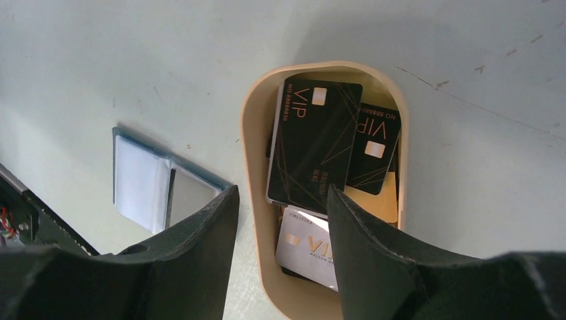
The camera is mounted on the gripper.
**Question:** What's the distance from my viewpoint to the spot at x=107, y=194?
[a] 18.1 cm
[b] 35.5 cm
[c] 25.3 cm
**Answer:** [b]

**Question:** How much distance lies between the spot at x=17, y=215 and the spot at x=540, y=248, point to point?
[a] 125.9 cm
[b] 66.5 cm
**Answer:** [b]

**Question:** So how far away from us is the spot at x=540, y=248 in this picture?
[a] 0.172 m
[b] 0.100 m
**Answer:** [a]

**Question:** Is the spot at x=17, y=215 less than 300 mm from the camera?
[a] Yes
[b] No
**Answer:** [b]

